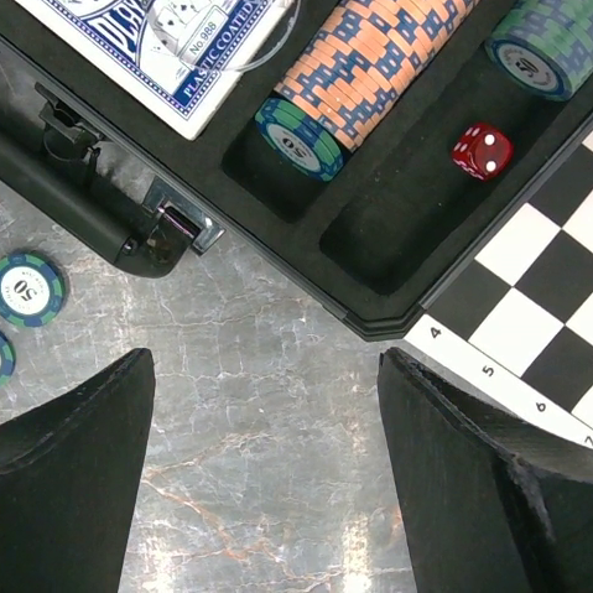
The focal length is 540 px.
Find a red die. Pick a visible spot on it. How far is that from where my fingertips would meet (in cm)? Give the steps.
Where the fingertips would meet: at (265, 358), depth ≈ 15.0 cm
Red die: at (483, 150), depth ≈ 21.8 cm
Ahead = object depth - fingertip depth = 21.8 - 15.0 = 6.8 cm
Right of the fingertips ≈ 8.9 cm
Down from the fingertips ≈ -7.7 cm
Straight-line distance = sqrt(ahead^2 + right^2 + down^2) = sqrt(6.8^2 + 8.9^2 + (-7.7)^2) = 13.6 cm
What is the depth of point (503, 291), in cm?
28.1
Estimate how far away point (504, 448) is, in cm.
7.9
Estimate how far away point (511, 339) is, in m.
0.29
